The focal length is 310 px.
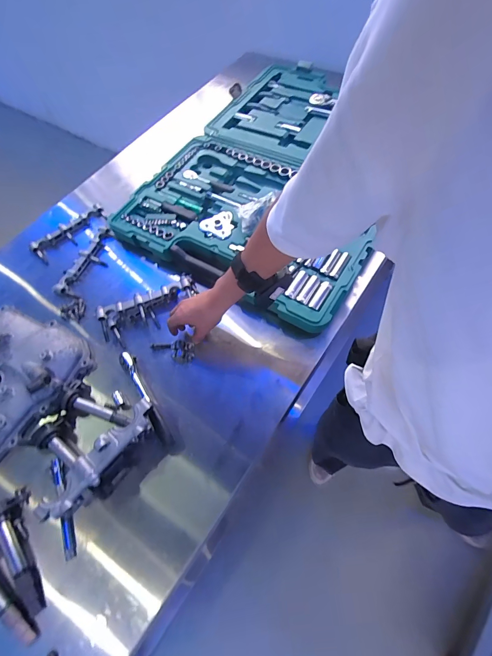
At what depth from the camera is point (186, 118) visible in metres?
1.054

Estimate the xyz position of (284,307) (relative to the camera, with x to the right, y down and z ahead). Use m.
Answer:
(0.071, -0.038, 0.573)

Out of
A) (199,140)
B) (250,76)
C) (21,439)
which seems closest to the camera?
(21,439)

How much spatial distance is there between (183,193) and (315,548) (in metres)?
1.361

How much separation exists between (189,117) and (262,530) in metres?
1.573

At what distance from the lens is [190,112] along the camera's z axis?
1.047m

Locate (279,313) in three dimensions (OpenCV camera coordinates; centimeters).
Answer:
(6.3, -2.7, 60.0)

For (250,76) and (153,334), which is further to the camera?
(250,76)

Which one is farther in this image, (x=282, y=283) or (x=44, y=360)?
(x=44, y=360)

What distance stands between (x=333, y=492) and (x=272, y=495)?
25.1 centimetres

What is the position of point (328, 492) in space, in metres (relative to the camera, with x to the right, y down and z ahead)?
(0.339, 0.678, 1.294)

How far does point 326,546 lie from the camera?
1.244 m

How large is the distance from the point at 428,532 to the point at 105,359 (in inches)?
50.92

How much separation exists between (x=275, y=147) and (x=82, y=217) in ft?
1.694

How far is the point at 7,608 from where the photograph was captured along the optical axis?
43.3 centimetres

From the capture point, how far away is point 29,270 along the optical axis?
74.0cm

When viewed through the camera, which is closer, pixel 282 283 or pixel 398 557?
pixel 282 283

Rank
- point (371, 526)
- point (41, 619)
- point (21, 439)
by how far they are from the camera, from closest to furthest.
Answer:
point (41, 619)
point (21, 439)
point (371, 526)

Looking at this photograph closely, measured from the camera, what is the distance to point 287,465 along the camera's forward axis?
1.330m

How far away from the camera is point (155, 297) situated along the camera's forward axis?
640 millimetres

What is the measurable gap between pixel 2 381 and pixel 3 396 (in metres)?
0.037

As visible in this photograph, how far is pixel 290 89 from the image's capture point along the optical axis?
35.83 inches

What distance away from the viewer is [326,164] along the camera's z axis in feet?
0.716
